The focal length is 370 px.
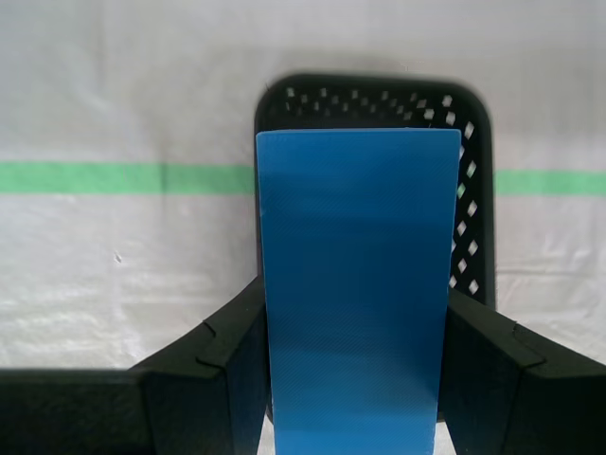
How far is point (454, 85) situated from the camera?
0.690 feet

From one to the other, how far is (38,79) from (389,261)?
0.248 meters

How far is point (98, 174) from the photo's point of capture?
8.92 inches

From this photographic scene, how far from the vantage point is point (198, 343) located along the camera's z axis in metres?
0.065

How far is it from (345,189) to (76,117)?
0.721ft

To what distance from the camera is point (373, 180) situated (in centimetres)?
7.4

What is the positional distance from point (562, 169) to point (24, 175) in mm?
378

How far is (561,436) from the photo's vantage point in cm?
5.0

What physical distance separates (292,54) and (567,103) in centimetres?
22.0

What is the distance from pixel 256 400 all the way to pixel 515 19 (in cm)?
32.9

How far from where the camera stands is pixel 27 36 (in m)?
0.218

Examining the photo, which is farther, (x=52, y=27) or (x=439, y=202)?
(x=52, y=27)

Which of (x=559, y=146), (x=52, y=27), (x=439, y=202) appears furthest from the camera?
(x=559, y=146)

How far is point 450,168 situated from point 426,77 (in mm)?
225

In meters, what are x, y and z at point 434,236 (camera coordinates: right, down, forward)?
(0.026, 0.001, 0.077)

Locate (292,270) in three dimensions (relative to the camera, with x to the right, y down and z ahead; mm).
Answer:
(-4, 8, 79)

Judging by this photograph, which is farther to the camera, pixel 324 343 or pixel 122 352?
pixel 122 352

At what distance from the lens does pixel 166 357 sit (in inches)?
2.37

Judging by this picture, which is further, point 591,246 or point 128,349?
point 591,246

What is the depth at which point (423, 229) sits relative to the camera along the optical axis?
0.250 feet

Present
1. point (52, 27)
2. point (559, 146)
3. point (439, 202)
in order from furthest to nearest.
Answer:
point (559, 146) > point (52, 27) > point (439, 202)

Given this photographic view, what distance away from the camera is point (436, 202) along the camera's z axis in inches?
2.94

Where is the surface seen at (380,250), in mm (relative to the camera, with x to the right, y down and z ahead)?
(15, 4, 78)
